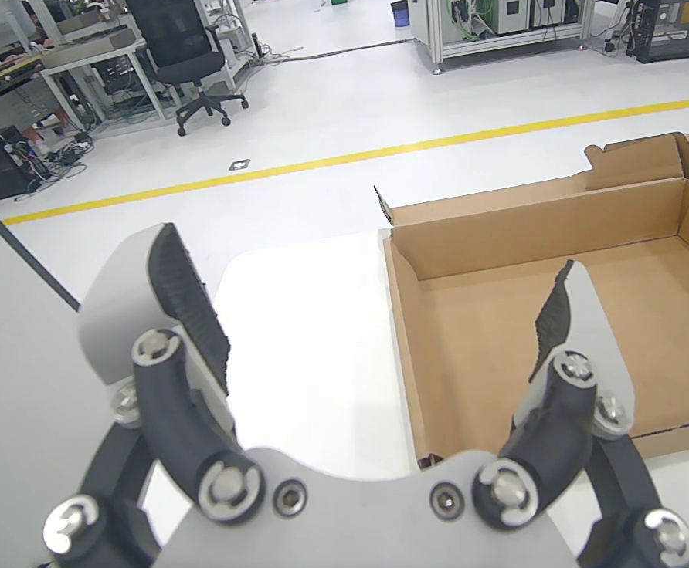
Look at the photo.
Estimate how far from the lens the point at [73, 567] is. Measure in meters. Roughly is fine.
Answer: The distance between the lens and the point at [73, 567] is 0.06 meters.
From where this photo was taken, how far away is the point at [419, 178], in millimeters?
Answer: The distance from the camera to the point at [419, 178] is 1782 millimeters.
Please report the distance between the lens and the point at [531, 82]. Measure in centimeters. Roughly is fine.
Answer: Measured from the camera, the point at [531, 82] is 227 centimeters away.
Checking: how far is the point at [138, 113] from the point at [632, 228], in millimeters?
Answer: distance from the point at [138, 113] to the point at [632, 228] is roughly 4180 millimeters
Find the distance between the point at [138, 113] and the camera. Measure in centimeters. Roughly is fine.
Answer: The point at [138, 113] sits 347 centimeters from the camera.
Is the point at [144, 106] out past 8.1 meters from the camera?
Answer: No.
